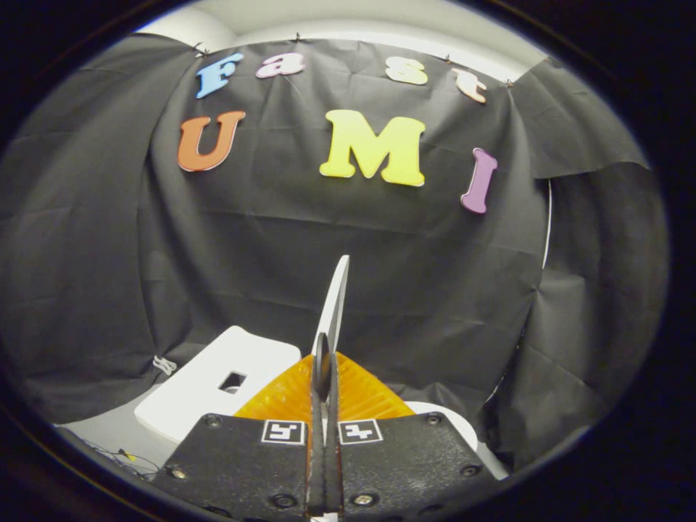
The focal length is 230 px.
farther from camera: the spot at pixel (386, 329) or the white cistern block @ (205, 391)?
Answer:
The spot at pixel (386, 329).
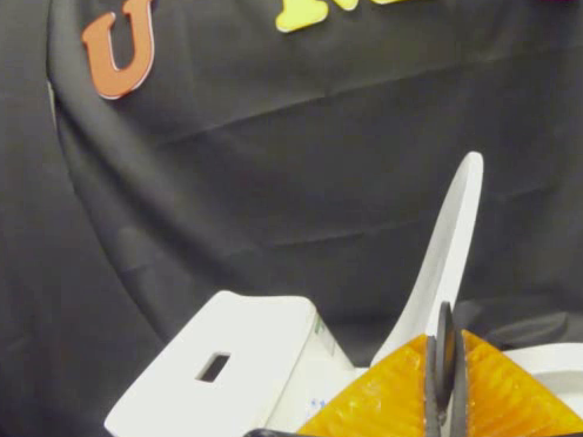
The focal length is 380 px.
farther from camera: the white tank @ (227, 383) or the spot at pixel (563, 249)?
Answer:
The spot at pixel (563, 249).
